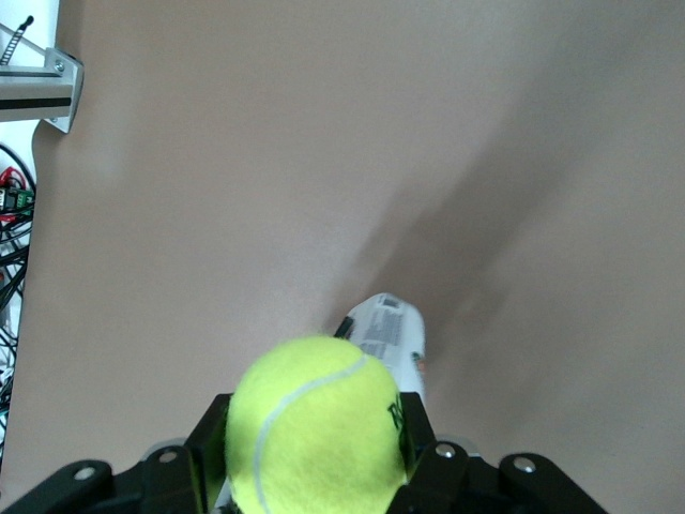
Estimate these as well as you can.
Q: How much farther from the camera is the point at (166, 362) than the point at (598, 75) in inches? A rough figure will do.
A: 10 in
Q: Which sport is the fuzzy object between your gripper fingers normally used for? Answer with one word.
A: Tennis
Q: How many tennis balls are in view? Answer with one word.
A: One
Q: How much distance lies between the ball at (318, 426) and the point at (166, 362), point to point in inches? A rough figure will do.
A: 21 in
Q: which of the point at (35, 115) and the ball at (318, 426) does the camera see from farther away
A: the point at (35, 115)
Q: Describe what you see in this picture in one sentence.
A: A bright yellow-green tennis ball sits between black gripper fingers above a plain brownish surface, with a white printed container behind it and cables at the left edge.
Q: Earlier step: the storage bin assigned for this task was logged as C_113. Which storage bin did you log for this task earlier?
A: The storage bin logged earlier was C_113.
